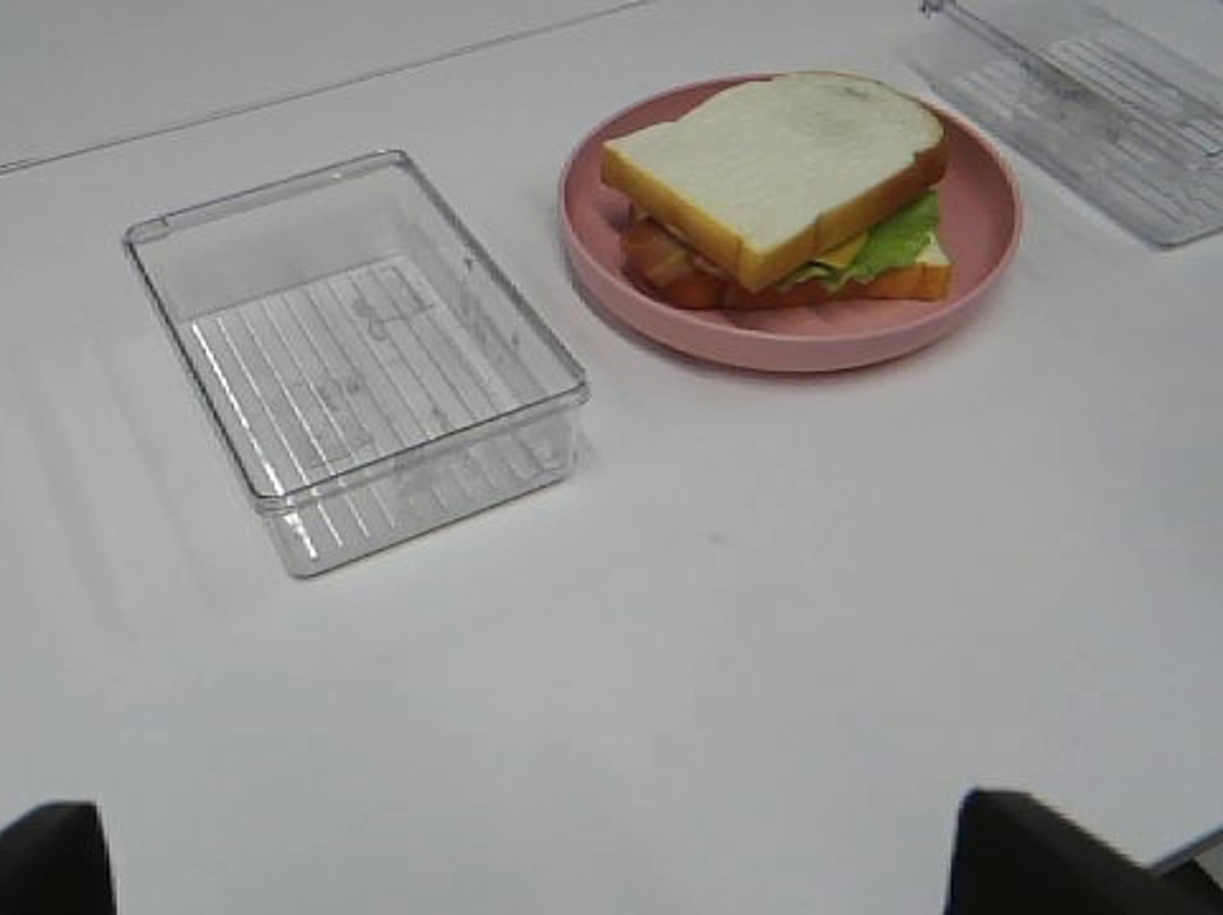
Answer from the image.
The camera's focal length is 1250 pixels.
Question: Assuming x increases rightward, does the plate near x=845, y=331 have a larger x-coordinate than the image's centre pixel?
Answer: yes

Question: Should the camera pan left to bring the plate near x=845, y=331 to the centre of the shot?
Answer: no

